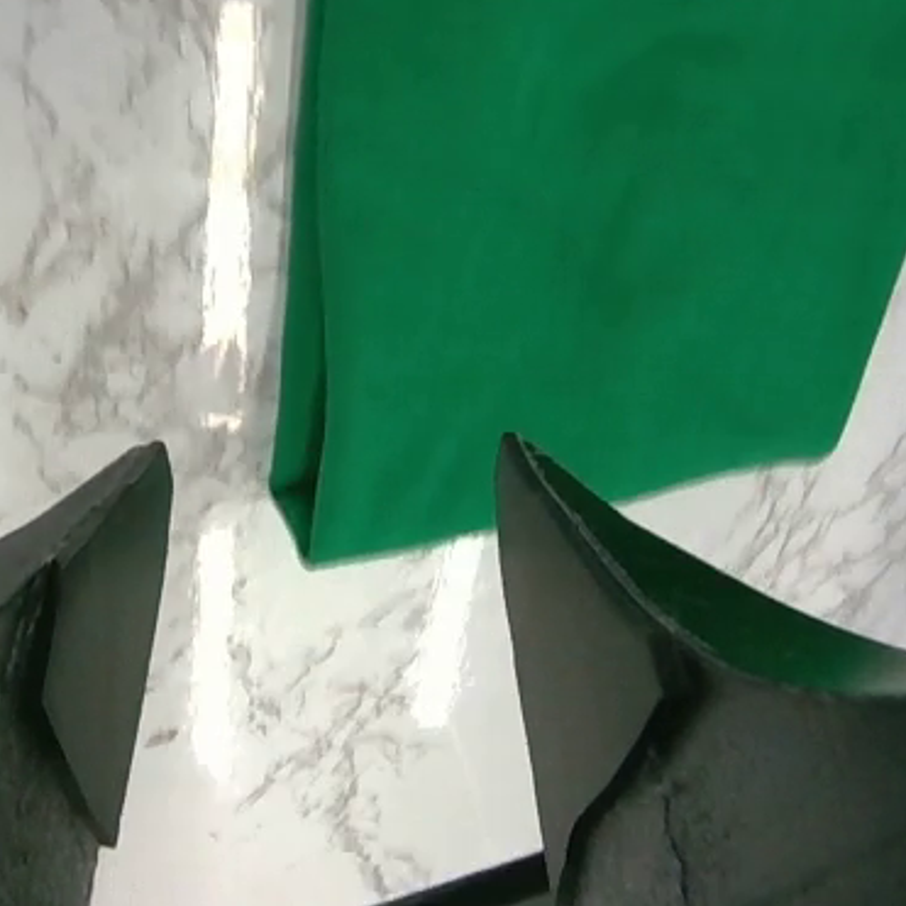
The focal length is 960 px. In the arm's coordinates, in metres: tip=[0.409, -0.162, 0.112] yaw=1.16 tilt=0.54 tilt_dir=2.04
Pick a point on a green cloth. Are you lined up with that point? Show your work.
Green cloth: at (653, 15)
Where the gripper would land: (186, 242)
Gap right in the image ≈ 0.116 m
Gap up in the image ≈ 0.048 m
Image right, in the arm's axes = (cos(yaw), sin(yaw)) = (cos(1.16), sin(1.16)) = (0.399, 0.917)
Image up, in the arm's axes = (-sin(yaw), cos(yaw)) = (-0.917, 0.399)
Move = gap right * image right + gap up * image up = 0.116 * (0.399, 0.917) + 0.048 * (-0.917, 0.399) = (0.002, 0.126) m
New position = tip + move = (0.409, -0.162) + (0.002, 0.126) = (0.411, -0.036) m
Length of the move = sqrt(0.002^2 + 0.126^2) = 0.126 m
Lined up (within 0.02 m)? 0.126 >= 0.02, so no
